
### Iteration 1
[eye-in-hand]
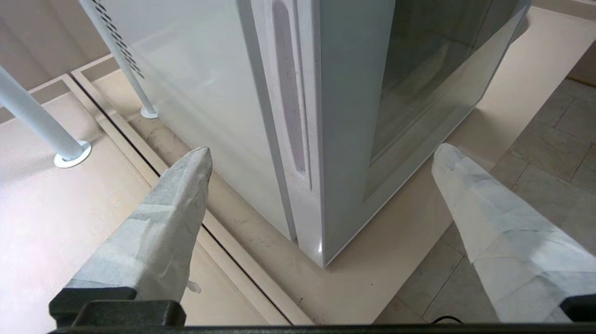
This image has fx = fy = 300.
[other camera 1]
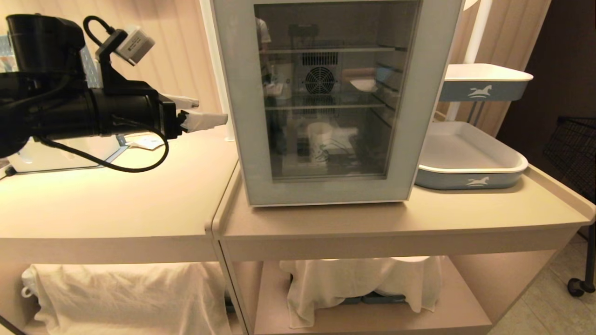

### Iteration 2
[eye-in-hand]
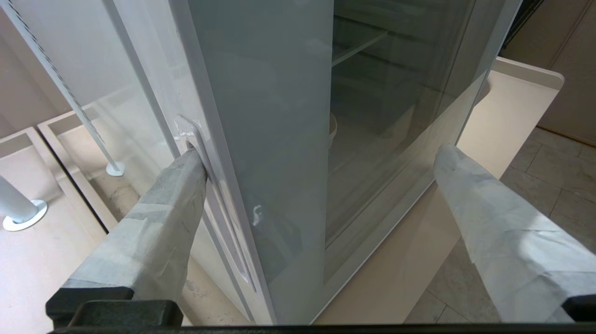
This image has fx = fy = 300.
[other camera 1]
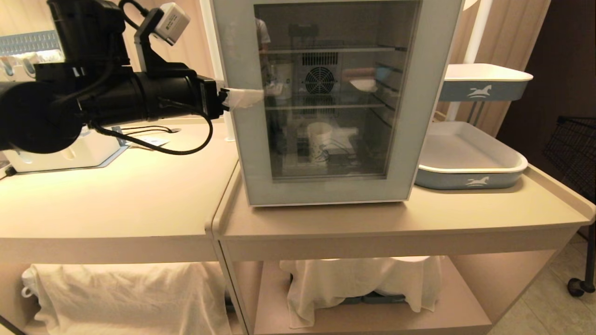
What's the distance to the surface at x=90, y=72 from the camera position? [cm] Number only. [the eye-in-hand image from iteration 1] 61.9
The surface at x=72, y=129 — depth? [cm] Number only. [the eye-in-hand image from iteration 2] 62.2
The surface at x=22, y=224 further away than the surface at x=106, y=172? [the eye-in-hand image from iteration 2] nope
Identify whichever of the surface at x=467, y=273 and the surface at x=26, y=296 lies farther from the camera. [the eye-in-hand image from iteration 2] surface at x=467, y=273
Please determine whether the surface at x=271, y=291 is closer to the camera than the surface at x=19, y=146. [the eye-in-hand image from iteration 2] yep
